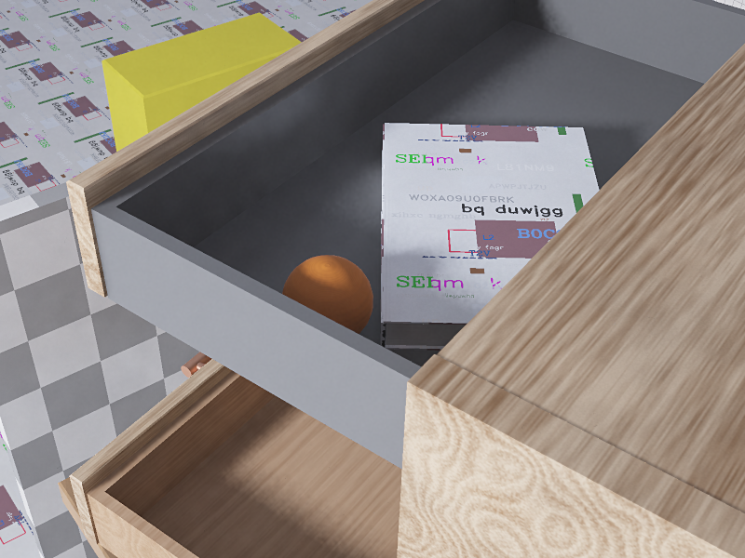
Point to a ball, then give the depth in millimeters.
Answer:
(332, 290), 469 millimeters

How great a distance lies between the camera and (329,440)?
792 millimetres

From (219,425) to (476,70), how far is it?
0.316 m

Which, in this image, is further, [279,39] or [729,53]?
[279,39]

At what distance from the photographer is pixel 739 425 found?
35.2 cm

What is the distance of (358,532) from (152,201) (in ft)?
1.058

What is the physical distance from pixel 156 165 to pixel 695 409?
0.285 m

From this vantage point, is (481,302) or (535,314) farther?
(481,302)

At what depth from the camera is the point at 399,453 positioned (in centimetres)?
44.0

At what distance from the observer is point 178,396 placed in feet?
2.413

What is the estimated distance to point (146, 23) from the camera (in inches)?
122.37

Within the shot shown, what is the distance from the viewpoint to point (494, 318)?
39.0 cm

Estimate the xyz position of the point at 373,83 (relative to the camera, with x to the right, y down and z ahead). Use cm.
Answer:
(0.1, -11.9, 63.4)

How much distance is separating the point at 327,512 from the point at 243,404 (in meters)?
0.108

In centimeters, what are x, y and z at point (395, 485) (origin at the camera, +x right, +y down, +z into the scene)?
(1.7, 15.0, 76.1)

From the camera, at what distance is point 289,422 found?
805 millimetres

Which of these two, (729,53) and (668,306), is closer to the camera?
(668,306)

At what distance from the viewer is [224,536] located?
0.725 m
